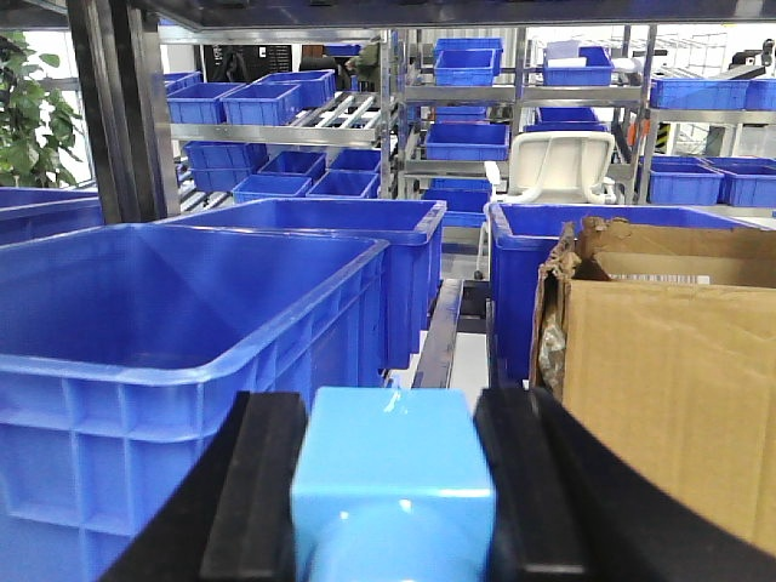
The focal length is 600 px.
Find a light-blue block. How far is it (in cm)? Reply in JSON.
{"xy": [394, 491], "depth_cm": 8.9}
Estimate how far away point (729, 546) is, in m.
0.071
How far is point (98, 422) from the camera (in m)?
0.270
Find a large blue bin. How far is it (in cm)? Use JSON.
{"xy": [138, 326], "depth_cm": 71.0}
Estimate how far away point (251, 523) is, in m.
0.080
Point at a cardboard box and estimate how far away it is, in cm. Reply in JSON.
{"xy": [663, 366], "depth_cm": 33.1}
